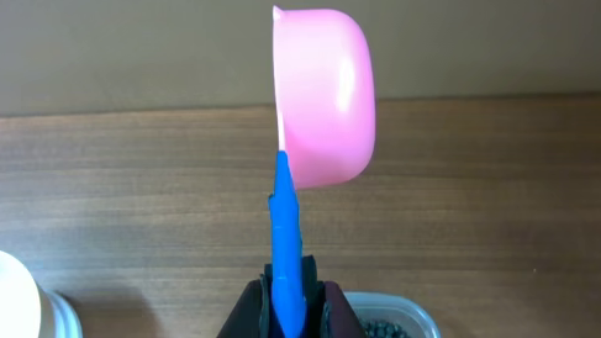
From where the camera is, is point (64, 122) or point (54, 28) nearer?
point (54, 28)

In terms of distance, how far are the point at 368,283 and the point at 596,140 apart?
379 mm

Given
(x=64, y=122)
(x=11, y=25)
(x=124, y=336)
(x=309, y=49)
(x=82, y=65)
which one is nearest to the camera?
(x=309, y=49)

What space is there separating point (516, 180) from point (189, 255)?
40.9cm

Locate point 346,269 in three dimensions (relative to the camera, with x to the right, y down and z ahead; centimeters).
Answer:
(5.0, 11.0, 44.5)

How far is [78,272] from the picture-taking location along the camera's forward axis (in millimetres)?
444

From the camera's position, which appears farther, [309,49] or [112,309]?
[112,309]

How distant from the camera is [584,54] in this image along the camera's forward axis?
523 millimetres

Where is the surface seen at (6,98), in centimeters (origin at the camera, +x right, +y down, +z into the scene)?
(-40.3, -9.8, 53.6)

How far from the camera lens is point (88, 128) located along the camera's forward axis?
0.552 meters

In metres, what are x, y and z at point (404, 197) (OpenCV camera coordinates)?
(0.127, 0.035, 0.492)

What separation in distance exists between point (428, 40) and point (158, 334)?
454mm

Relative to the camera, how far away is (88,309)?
0.423 metres

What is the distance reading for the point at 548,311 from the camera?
421mm

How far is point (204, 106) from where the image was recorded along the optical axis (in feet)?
1.875

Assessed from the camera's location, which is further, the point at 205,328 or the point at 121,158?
the point at 121,158

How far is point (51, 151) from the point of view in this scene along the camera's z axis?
1.743 ft

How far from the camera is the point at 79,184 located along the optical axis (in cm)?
50.4

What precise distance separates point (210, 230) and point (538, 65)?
48.2 centimetres

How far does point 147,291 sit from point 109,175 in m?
0.167

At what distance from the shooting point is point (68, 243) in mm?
462

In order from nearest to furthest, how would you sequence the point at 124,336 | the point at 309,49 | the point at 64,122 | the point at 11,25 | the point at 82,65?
the point at 309,49 < the point at 124,336 < the point at 11,25 < the point at 82,65 < the point at 64,122

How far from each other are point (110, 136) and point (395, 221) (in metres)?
0.394
